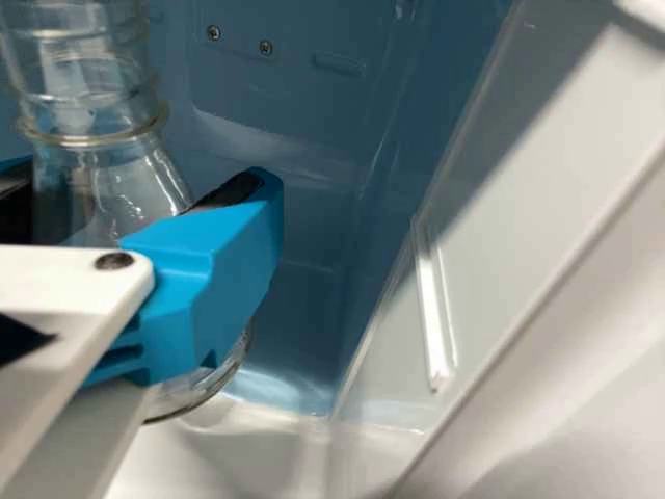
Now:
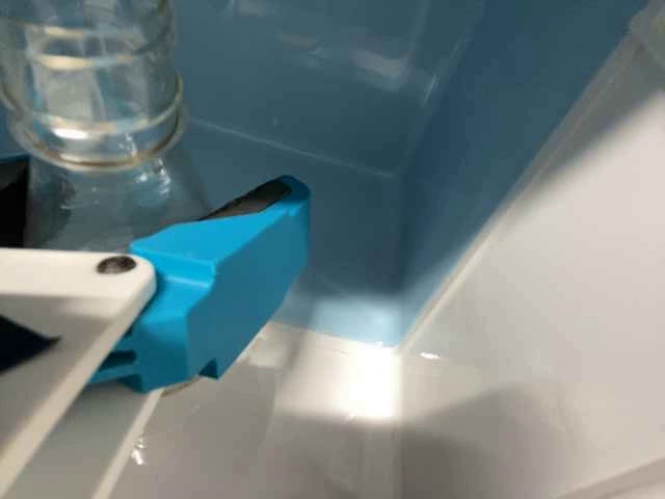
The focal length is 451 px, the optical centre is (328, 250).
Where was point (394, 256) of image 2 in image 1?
[331, 339]
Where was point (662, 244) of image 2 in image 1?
[415, 351]
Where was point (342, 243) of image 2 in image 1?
[289, 330]
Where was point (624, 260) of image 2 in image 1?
[406, 358]
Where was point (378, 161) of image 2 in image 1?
[322, 260]
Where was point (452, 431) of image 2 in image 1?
[348, 479]
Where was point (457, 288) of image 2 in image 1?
[357, 369]
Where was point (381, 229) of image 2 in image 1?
[322, 316]
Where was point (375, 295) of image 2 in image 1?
[313, 373]
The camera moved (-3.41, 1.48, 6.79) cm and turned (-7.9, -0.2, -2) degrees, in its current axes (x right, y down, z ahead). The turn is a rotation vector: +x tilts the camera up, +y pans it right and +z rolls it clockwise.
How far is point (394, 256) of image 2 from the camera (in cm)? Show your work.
Match in image 1: (331, 339)
Lens distortion: small
Without the rotation = (331, 339) rotated by (7.9, 0.2, 2) degrees = (331, 276)
Disparity in x = 331 − 394 = -63 px
Pixels from centre = 331 − 328 = 3 px
Depth = (focal length × move right − pixels from centre × move ahead) ÷ disparity = (451 × (-3.41) − 3 × 6.79) ÷ (-63) = (-1537.91 − 20.37) ÷ (-63) = -1558.28 ÷ (-63) = 24.7 cm
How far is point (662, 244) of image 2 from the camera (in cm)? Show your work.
Match in image 1: (415, 351)
Lens distortion: small
Without the rotation = (415, 351) rotated by (7.9, 0.2, 2) degrees = (412, 290)
Disparity in x = 412 − 662 = -250 px
Pixels from centre = 412 − 328 = 84 px
Depth = (focal length × move right − pixels from centre × move ahead) ÷ disparity = (451 × (-3.41) − 84 × 6.79) ÷ (-250) = (-1537.91 − 570.36) ÷ (-250) = -2108.27 ÷ (-250) = 8.4 cm
